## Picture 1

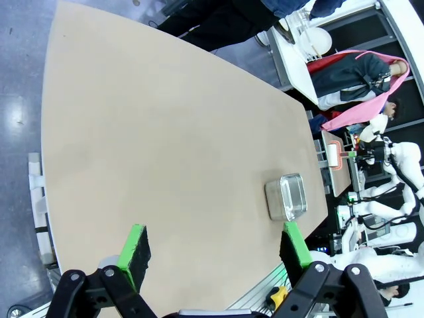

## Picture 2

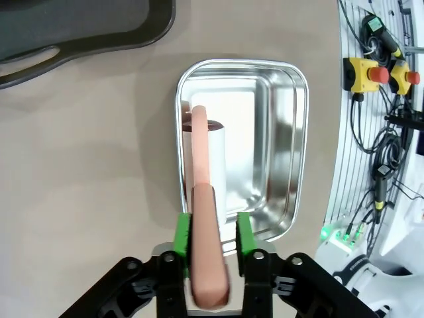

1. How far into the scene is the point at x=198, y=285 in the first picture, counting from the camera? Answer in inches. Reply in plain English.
It's 15.3 inches away.
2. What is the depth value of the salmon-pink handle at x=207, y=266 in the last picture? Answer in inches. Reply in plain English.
I'd say 4.2 inches.
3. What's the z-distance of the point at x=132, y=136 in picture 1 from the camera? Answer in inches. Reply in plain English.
About 14.2 inches.
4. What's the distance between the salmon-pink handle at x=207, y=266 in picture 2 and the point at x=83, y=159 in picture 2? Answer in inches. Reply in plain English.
Just about 6.6 inches.
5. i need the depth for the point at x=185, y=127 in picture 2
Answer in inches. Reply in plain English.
That's 7.8 inches.
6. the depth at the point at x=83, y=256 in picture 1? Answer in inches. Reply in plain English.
Its depth is about 10.2 inches.
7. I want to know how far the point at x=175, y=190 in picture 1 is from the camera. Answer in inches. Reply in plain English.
About 16.0 inches from the camera.
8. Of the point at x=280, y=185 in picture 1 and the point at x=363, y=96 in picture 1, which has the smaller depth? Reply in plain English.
The point at x=280, y=185 in picture 1 is nearer.
